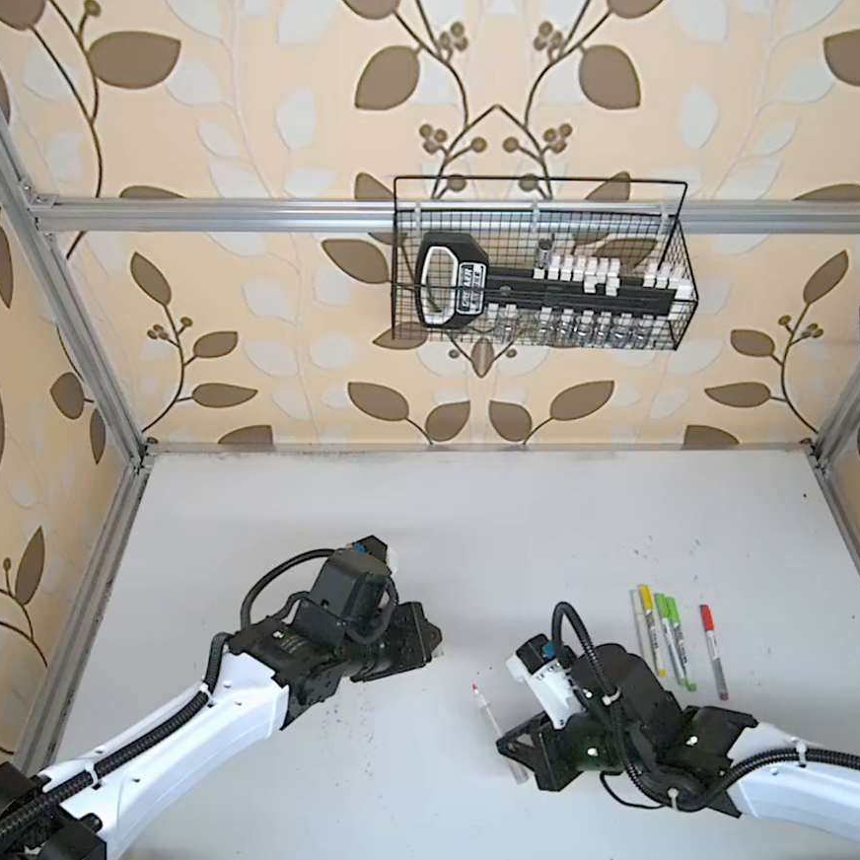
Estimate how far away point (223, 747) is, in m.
0.538
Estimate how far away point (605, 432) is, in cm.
125.2
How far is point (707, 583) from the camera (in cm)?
106.2
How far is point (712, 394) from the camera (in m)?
1.189
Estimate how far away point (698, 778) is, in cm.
60.3
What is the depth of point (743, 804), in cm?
58.4
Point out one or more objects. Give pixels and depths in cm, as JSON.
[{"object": "red tipped white pen", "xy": [713, 644], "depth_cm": 98.3}]
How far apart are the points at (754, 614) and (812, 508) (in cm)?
26.1
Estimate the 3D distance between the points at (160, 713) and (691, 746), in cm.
43.0
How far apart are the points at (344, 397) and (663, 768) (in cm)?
79.2
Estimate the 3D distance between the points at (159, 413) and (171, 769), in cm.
89.4
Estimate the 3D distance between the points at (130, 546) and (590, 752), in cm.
77.7
